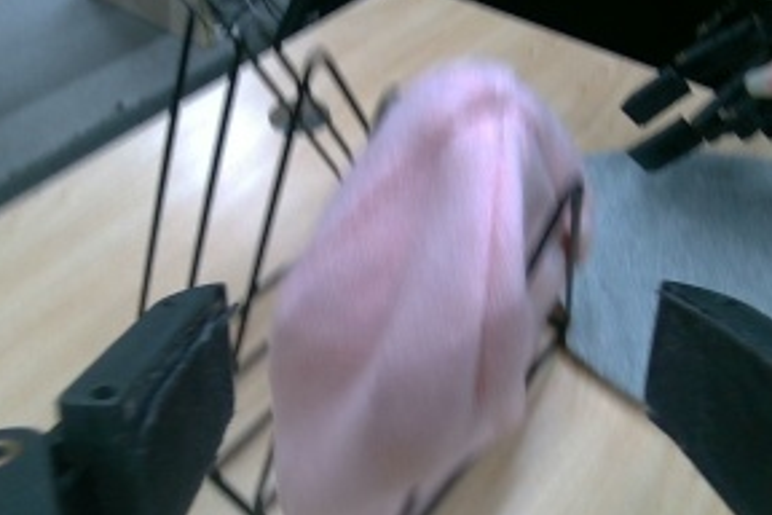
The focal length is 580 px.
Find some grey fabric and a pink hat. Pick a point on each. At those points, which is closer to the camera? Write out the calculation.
Grey fabric: at (743, 226), depth ≈ 39.4 cm
Pink hat: at (411, 307), depth ≈ 14.9 cm
Compare the depths: 14.9 < 39.4
Answer: pink hat
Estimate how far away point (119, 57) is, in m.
1.562
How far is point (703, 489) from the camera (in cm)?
28.5
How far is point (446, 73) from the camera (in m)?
0.150
